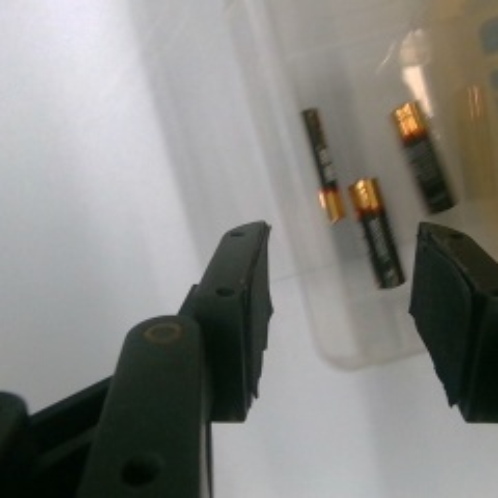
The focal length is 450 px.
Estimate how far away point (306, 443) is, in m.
0.242
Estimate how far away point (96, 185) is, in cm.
22.0
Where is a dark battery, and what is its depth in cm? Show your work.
Position in the image: (366, 198)
Edge pixels: (361, 179), (392, 286)
Apparent size = sqrt((392 - 361)^2 + (286 - 179)^2) = 111 px
Physical size: about 5.4 cm
Distance from the camera = focal length * physical size / apparent size = 450 * 5.4 / 111 = 21.9 cm
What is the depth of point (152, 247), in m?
0.226
